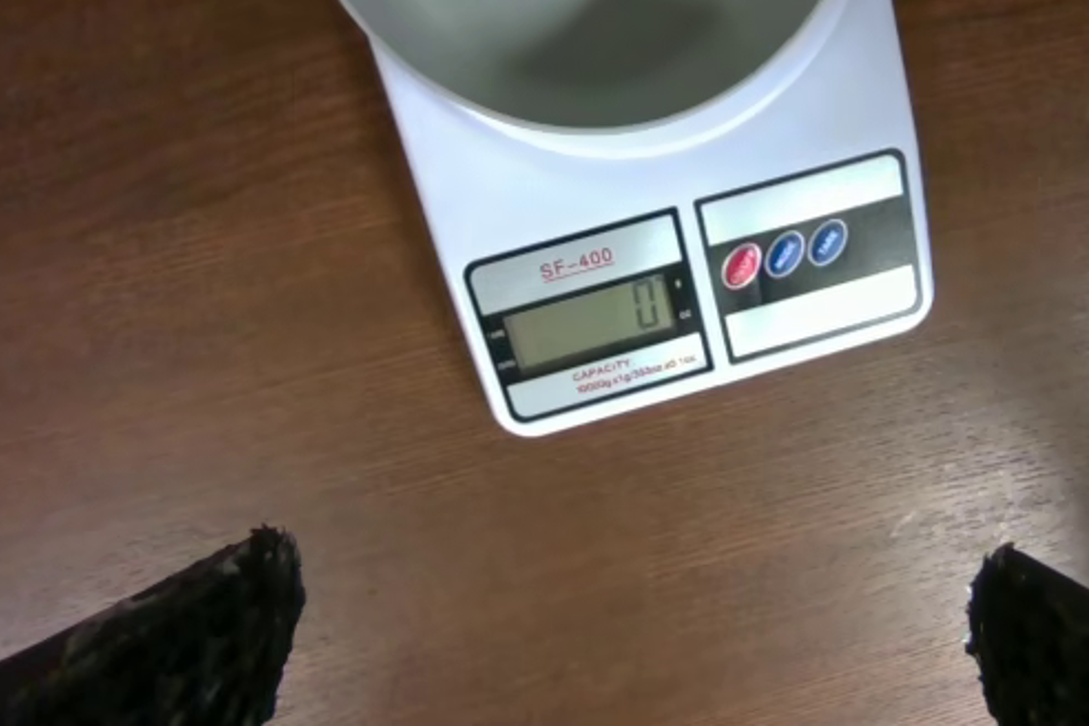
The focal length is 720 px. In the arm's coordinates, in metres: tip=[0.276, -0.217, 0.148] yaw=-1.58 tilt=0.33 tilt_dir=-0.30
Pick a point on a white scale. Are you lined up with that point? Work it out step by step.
White scale: at (689, 268)
Going straight down, the gripper lands at: (604, 371)
Offset right in the image ~ 0.027 m
Offset up in the image ~ 0.033 m
Image right, in the arm's axes = (cos(yaw), sin(yaw)) = (cos(-1.58), sin(-1.58)) = (-0.009, -1.000)
Image up, in the arm's axes = (-sin(yaw), cos(yaw)) = (1.000, -0.009)
Move = offset right * image right + offset up * image up = 0.027 * (-0.009, -1.000) + 0.033 * (1.000, -0.009) = (0.033, -0.027) m
Target = tip + move = (0.276, -0.217) + (0.033, -0.027) = (0.309, -0.244) m
Distance to move = sqrt(0.033**2 + (-0.027)**2) = 0.043 m
Lined up (within 0.02 m)? 0.043 >= 0.02, so no
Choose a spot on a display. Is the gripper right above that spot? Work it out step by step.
Display: at (556, 330)
Going straight down, the gripper lands at: (604, 371)
Offset right in the image ~ -0.015 m
Offset up in the image ~ 0.014 m
Image right, in the arm's axes = (cos(yaw), sin(yaw)) = (cos(-1.58), sin(-1.58)) = (-0.009, -1.000)
Image up, in the arm's axes = (-sin(yaw), cos(yaw)) = (1.000, -0.009)
Move = offset right * image right + offset up * image up = -0.015 * (-0.009, -1.000) + 0.014 * (1.000, -0.009) = (0.014, 0.015) m
Target = tip + move = (0.276, -0.217) + (0.014, 0.015) = (0.290, -0.202) m
Distance to move = sqrt(0.014**2 + 0.015**2) = 0.021 m
Lined up (within 0.02 m)? 0.021 >= 0.02, so no
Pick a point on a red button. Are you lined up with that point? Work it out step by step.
Red button: at (744, 260)
Going straight down, the gripper lands at: (604, 371)
Offset right in the image ~ 0.044 m
Offset up in the image ~ 0.036 m
Image right, in the arm's axes = (cos(yaw), sin(yaw)) = (cos(-1.58), sin(-1.58)) = (-0.009, -1.000)
Image up, in the arm's axes = (-sin(yaw), cos(yaw)) = (1.000, -0.009)
Move = offset right * image right + offset up * image up = 0.044 * (-0.009, -1.000) + 0.036 * (1.000, -0.009) = (0.036, -0.044) m
Target = tip + move = (0.276, -0.217) + (0.036, -0.044) = (0.312, -0.261) m
Distance to move = sqrt(0.036**2 + (-0.044)**2) = 0.057 m
Lined up (within 0.02 m)? 0.057 >= 0.02, so no
